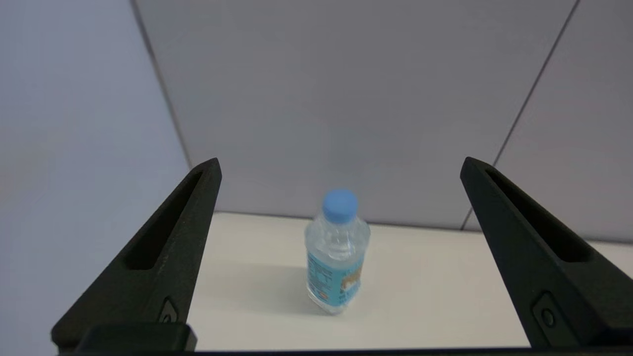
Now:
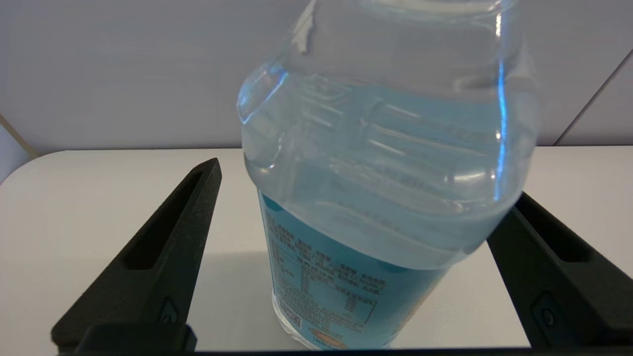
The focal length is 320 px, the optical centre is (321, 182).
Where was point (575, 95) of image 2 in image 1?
[462, 209]
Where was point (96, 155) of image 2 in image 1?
[236, 216]
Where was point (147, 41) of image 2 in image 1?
[269, 179]
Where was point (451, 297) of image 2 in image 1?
[381, 296]
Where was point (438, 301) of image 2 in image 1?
[375, 296]
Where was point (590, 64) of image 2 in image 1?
[463, 197]
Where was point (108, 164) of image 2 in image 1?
[242, 221]
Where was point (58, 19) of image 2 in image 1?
[240, 171]
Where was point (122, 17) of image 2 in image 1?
[262, 171]
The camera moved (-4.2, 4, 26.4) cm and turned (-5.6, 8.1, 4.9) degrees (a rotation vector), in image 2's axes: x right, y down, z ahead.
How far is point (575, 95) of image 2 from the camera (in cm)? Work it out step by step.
Same point in image 1: (462, 209)
Lens distortion: small
Corrected for the turn = (462, 209) rotated by (5.6, -8.1, -4.9) degrees = (411, 167)
Parallax in x = 411 - 575 = -164 px
Pixels from centre = 411 - 321 = 90 px
Depth = (focal length × move right - pixels from centre × move ahead) / parallax = (320 × (-4.2) - 90 × 26.4) / (-164) = (-1344 - 2376) / (-164) = -3720 / (-164) = 22.7 cm
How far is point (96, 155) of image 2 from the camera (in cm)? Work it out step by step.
Same point in image 1: (236, 216)
Lens distortion: small
Corrected for the turn = (236, 216) rotated by (5.6, -8.1, -4.9) degrees = (188, 195)
Parallax in x = 188 - 96 = 92 px
Pixels from centre = 188 - 321 = -133 px
Depth = (focal length × move right - pixels from centre × move ahead) / parallax = (320 × (-4.2) - (-133) × 26.4) / 92 = (-1344 - (-3511.2)) / 92 = 2167.2 / 92 = 23.6 cm
